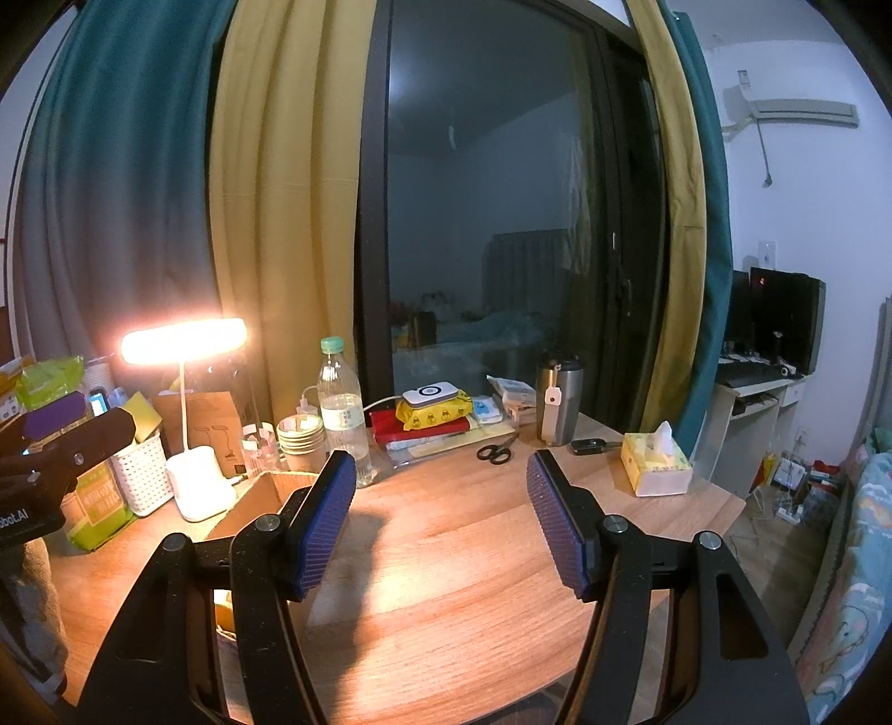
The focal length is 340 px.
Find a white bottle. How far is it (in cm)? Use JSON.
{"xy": [339, 383], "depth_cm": 46.4}
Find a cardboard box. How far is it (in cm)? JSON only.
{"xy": [212, 416], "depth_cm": 46.5}
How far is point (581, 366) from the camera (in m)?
0.554
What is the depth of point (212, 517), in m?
0.398
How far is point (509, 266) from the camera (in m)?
0.915
